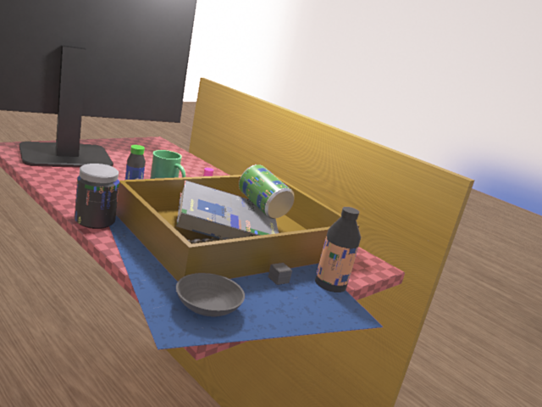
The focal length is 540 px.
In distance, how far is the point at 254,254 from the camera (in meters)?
0.965

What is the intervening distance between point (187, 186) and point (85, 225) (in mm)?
220

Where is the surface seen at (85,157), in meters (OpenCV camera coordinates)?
(-0.477, -0.119, 1.365)

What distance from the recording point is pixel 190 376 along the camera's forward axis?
77.72 inches

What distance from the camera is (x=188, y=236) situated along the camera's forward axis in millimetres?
1068

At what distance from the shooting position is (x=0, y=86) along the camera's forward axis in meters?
1.231

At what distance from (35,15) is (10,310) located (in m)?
1.338

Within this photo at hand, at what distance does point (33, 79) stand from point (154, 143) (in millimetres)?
444

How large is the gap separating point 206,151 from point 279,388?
78.1 centimetres

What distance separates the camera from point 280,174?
1.537 m

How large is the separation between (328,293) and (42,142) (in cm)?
88.9

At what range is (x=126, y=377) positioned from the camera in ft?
6.219

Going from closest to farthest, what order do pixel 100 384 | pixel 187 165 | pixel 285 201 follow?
pixel 285 201 → pixel 187 165 → pixel 100 384

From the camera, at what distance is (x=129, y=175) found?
121.1 cm

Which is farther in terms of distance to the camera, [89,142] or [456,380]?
[456,380]

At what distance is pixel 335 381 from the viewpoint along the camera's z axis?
1476mm

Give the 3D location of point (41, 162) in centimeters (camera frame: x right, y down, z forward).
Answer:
(-55.2, -9.9, 126.9)

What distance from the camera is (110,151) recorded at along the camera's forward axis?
1480 mm

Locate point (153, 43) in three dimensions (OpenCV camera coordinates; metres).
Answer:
(-0.298, -0.406, 1.356)

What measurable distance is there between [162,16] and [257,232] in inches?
25.40

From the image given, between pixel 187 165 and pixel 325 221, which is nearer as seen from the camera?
pixel 325 221

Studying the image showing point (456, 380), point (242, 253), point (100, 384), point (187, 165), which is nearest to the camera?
point (242, 253)
